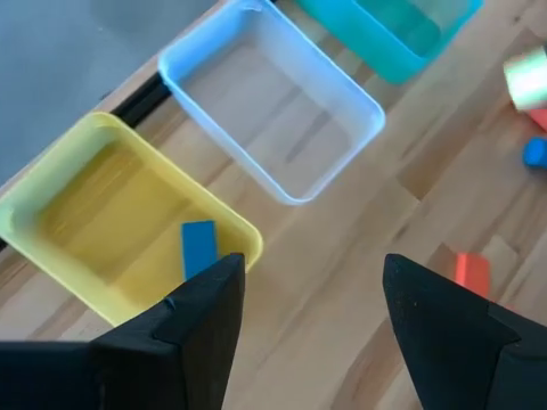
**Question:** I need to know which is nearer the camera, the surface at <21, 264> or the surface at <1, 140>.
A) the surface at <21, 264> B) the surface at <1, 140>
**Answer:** A

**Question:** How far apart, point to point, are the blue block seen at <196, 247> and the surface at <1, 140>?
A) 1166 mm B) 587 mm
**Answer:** A

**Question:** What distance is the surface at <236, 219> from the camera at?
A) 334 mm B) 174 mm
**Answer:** A

